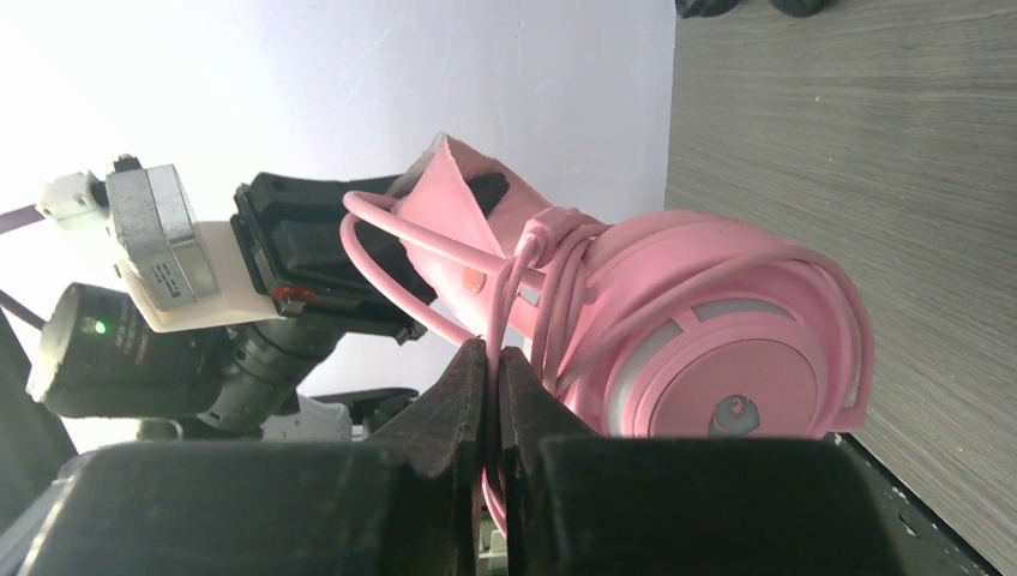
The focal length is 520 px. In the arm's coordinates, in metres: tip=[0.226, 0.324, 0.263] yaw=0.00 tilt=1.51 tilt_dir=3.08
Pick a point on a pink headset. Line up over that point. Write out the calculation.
Pink headset: pixel (693, 327)
Going straight down, the gripper lands at: (620, 350)
Error right in the picture ≈ -0.001 m
Error up in the picture ≈ 0.008 m
Picture right, in the arm's axes = (cos(yaw), sin(yaw)) = (cos(0.00), sin(0.00)) = (1.000, 0.000)
Picture up, in the arm's axes = (-sin(yaw), cos(yaw)) = (0.000, 1.000)
Move = error right × picture right + error up × picture up = -0.001 × (1.000, 0.000) + 0.008 × (0.000, 1.000) = (-0.001, 0.008) m
Target = tip + move = (0.226, 0.324) + (-0.001, 0.008) = (0.225, 0.332) m
Distance to move = √((-0.001)² + 0.008²) = 0.008 m
Lined up before the move (within 0.02 m)? 0.008 < 0.02, so yes
